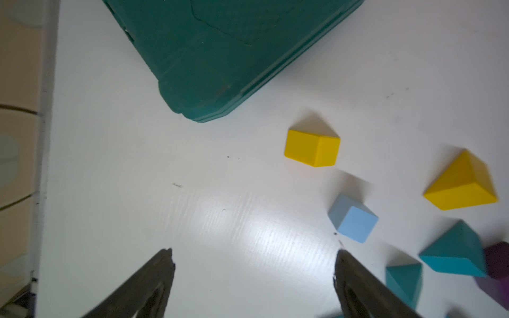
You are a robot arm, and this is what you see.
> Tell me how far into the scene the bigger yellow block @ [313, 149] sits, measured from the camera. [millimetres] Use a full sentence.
The depth of the bigger yellow block @ [313, 149] is 164mm.
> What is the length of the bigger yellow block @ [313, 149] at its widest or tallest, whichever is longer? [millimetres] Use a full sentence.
Measured along its longest side, the bigger yellow block @ [313, 149] is about 52mm.
